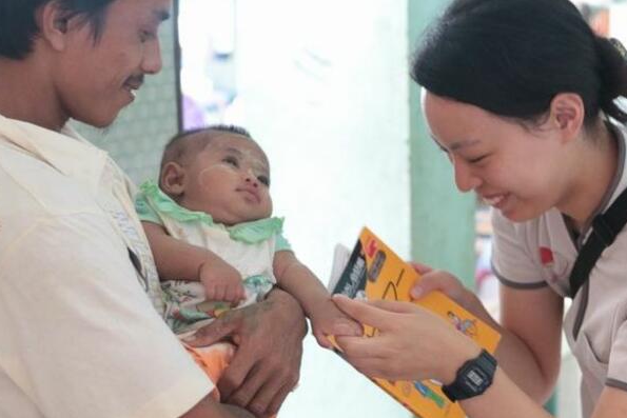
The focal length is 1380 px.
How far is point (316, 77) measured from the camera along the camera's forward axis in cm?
294

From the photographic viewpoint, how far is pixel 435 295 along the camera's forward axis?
6.19 ft

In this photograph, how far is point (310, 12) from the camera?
2929mm

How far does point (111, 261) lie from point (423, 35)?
0.69 m

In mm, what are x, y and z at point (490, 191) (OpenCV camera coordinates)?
(222, -22, 1720)

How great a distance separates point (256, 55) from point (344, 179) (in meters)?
0.34

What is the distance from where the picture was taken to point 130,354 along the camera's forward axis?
122cm

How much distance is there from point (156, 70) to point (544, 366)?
0.90 m

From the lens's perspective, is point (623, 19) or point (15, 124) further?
point (623, 19)

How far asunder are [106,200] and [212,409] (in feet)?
0.79

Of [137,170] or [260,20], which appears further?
[260,20]

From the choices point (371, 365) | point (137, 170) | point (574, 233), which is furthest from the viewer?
point (137, 170)

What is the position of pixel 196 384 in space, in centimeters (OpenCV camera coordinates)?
(-11, 16, 125)

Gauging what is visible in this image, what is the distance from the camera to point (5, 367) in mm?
1271

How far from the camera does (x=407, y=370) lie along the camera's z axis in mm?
1540

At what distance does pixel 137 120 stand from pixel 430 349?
0.86m

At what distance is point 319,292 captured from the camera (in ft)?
5.37

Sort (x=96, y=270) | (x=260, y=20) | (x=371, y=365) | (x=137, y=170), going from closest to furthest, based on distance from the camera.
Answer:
(x=96, y=270) → (x=371, y=365) → (x=137, y=170) → (x=260, y=20)

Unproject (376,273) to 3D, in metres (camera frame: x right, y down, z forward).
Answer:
(0.08, 0.08, 1.77)

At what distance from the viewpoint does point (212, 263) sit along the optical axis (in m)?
1.53

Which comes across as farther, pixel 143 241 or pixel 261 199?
pixel 261 199

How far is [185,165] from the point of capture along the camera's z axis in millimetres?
1708

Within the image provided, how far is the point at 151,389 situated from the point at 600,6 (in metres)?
6.65
